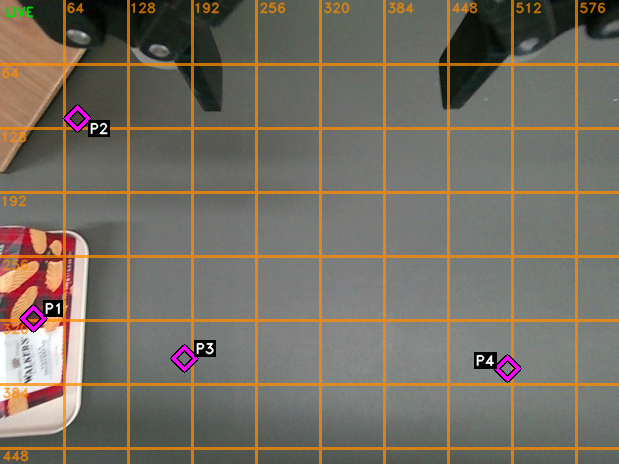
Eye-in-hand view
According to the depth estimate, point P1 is 18.0 in from the camera.
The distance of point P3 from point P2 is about 15.6 in.
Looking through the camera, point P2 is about 22.4 in away.
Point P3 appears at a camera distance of 20.1 in.
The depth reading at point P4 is 20.6 in.
